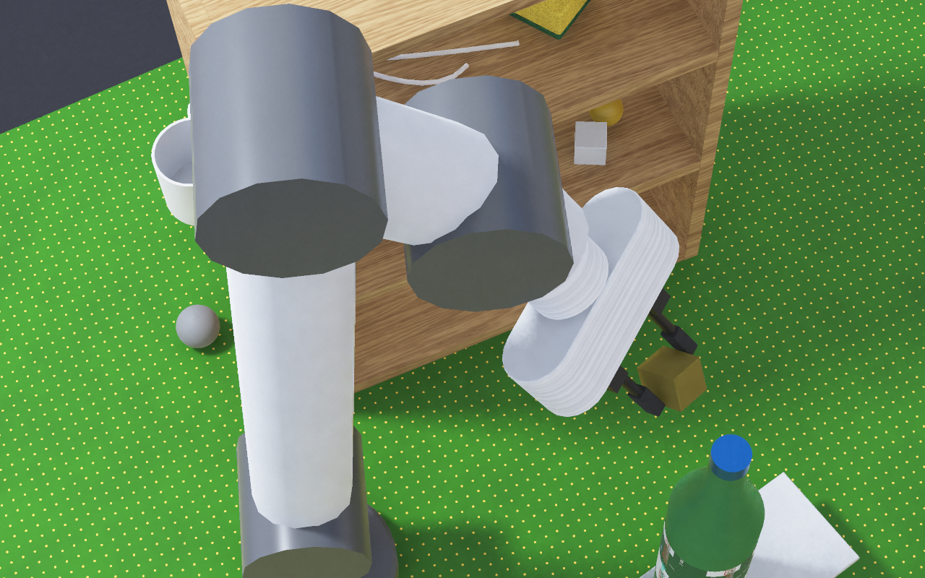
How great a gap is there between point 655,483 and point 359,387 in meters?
0.30

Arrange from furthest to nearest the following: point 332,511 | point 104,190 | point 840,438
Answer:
1. point 104,190
2. point 840,438
3. point 332,511

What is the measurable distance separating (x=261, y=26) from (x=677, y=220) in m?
0.84

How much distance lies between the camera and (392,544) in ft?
5.32

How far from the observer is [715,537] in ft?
4.50

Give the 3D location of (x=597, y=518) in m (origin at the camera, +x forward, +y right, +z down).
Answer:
(1.662, 0.126, 0.215)

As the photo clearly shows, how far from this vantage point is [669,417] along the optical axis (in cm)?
170.9

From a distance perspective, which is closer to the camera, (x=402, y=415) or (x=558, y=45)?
(x=558, y=45)

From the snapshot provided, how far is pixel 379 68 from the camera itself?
147.8 centimetres

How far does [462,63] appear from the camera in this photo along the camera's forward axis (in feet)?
4.85

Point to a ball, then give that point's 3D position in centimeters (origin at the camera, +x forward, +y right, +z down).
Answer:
[197,326], at (172.5, -25.7, 3.6)

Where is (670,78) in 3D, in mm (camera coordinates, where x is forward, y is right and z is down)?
(1481, 173, -176)

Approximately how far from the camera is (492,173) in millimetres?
1107

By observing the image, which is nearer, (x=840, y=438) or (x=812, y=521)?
(x=812, y=521)

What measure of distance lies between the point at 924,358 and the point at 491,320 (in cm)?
42.3

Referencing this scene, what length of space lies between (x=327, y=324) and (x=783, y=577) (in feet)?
2.01

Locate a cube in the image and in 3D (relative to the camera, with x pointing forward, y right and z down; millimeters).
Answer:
(590, 143), at (1605, 116, -132)

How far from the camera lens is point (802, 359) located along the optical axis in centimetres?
173.4

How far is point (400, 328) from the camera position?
5.729 feet
